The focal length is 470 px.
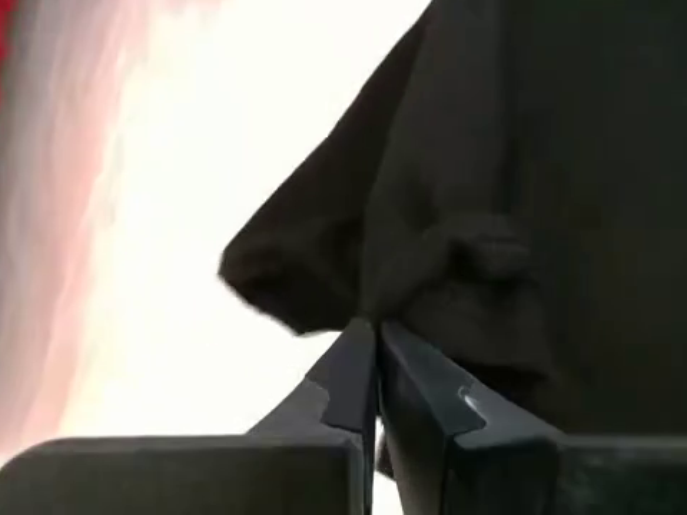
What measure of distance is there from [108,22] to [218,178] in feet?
0.49

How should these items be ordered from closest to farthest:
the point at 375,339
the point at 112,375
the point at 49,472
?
the point at 49,472 < the point at 375,339 < the point at 112,375

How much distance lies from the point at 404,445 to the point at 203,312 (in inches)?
7.19

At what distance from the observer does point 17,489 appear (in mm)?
36

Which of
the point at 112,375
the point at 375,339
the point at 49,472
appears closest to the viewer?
the point at 49,472

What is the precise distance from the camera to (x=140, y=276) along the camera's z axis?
0.835ft

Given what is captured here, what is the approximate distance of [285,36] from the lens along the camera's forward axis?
0.899ft

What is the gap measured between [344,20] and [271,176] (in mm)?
102

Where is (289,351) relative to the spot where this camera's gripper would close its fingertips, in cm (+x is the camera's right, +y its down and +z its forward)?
(-3.4, 2.6, 11.8)

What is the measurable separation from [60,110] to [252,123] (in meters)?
0.14

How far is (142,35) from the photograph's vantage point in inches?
11.66

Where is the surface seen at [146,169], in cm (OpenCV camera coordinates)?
(-11.6, -5.2, 27.1)

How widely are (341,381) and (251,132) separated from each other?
8.53 inches

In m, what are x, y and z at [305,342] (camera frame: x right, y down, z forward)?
(-0.019, 0.042, 0.227)

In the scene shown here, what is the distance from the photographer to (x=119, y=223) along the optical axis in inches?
10.45

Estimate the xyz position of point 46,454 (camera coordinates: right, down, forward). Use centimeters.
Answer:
(-2.3, 1.5, 3.5)

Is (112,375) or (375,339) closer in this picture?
(375,339)

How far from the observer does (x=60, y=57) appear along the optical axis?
0.31 m

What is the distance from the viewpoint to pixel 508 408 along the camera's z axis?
0.07 m

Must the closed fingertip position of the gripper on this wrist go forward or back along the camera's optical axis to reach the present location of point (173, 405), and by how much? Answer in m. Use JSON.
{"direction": "forward", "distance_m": 0.124}

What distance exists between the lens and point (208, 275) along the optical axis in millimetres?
247

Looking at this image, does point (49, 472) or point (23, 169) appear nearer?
point (49, 472)

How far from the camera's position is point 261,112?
265 mm

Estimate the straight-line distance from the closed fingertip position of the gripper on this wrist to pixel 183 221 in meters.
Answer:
0.18

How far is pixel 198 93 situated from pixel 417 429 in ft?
0.85

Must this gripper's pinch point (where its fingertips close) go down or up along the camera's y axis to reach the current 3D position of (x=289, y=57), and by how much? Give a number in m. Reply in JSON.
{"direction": "up", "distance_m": 0.137}
